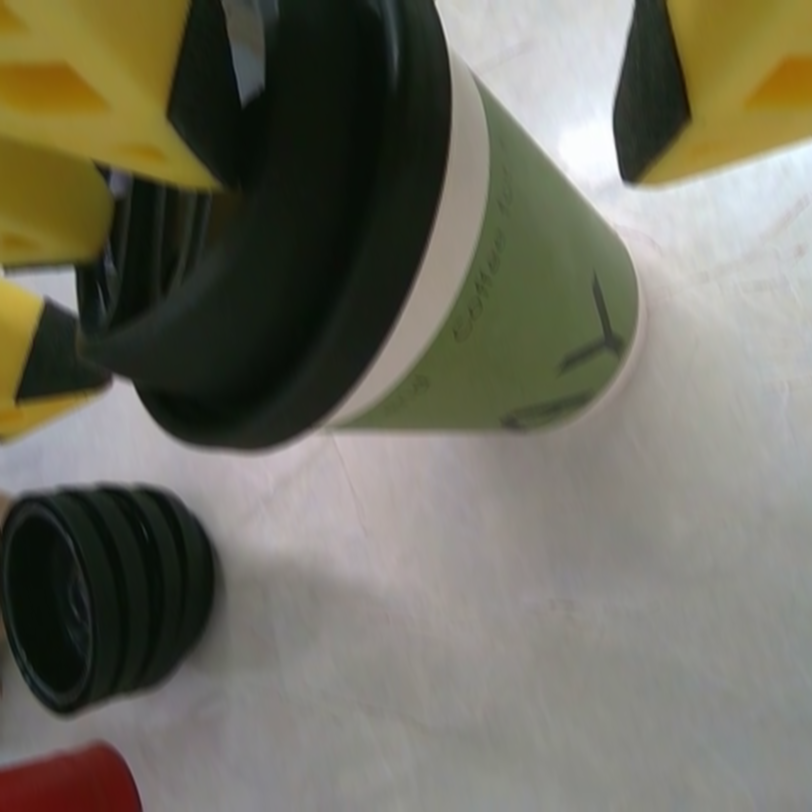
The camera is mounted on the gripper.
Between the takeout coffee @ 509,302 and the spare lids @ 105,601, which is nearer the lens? takeout coffee
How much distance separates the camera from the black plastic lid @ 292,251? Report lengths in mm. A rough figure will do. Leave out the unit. 87
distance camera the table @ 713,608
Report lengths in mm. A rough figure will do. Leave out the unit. 161
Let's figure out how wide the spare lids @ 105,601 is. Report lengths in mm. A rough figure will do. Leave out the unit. 96
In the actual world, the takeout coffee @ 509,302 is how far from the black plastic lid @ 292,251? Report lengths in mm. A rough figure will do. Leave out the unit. 46
